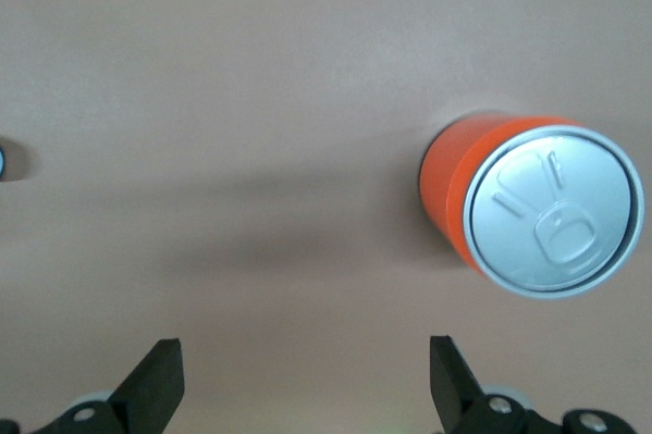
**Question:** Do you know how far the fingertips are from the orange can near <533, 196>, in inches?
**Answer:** 11.7 in

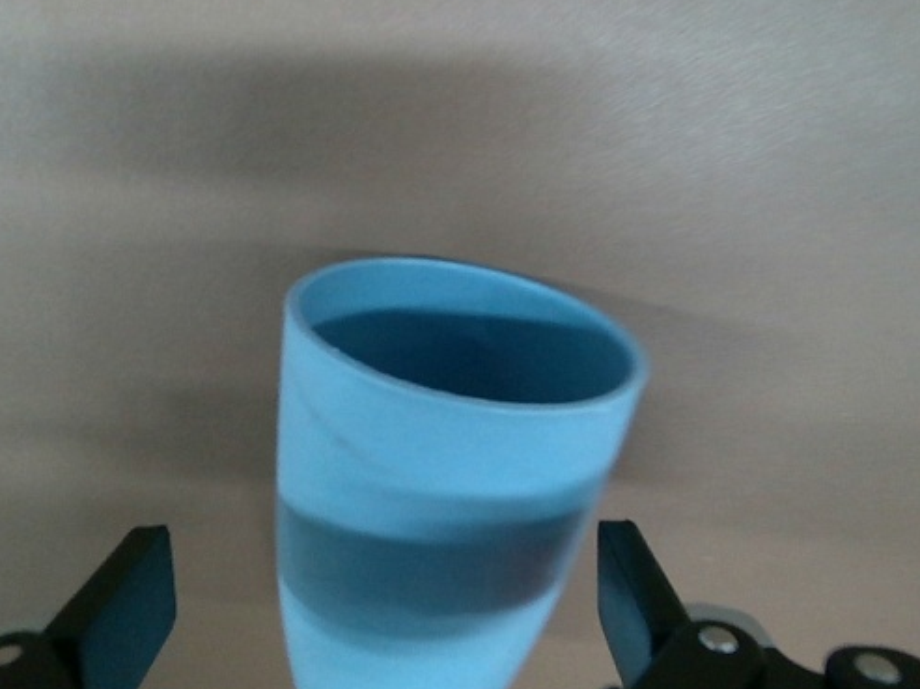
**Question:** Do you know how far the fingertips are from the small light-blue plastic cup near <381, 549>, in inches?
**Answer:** 1.1 in

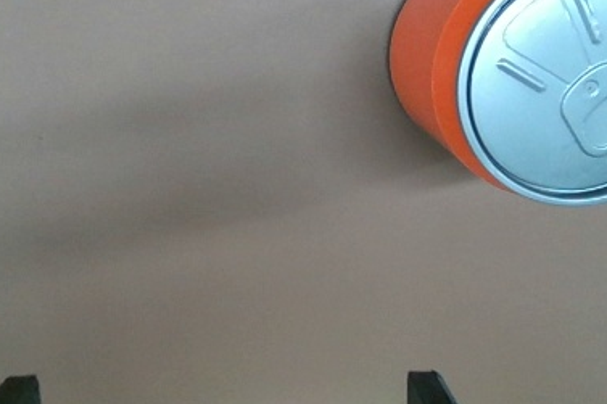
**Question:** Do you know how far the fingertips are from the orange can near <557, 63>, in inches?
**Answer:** 12.6 in

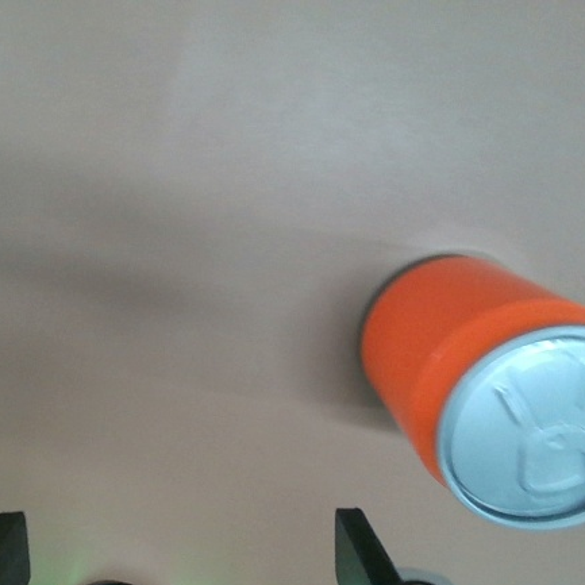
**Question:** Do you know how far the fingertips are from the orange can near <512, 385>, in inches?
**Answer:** 11.6 in

